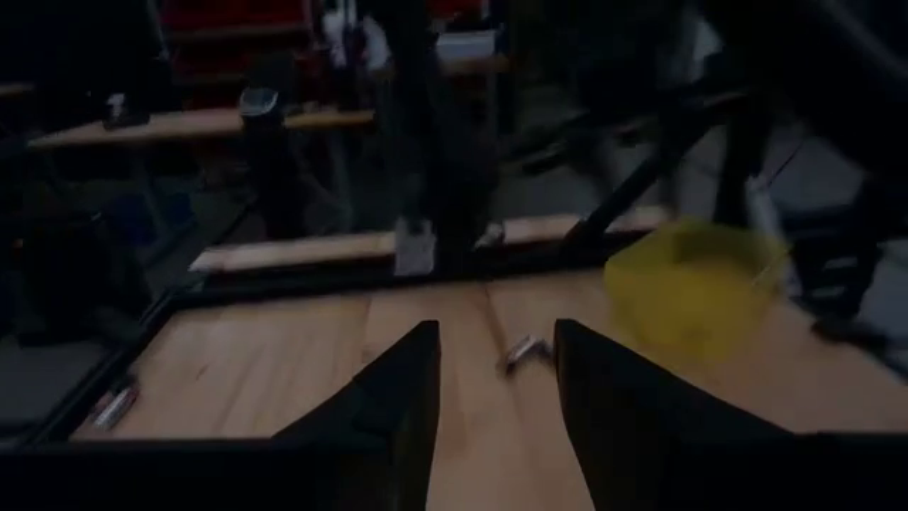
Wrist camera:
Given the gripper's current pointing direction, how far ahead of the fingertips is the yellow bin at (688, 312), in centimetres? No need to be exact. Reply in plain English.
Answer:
30 centimetres ahead.
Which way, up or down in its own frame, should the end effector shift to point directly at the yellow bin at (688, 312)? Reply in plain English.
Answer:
Move down.
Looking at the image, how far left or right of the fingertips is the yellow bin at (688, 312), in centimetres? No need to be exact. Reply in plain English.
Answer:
Best guess: 21 centimetres to the right.
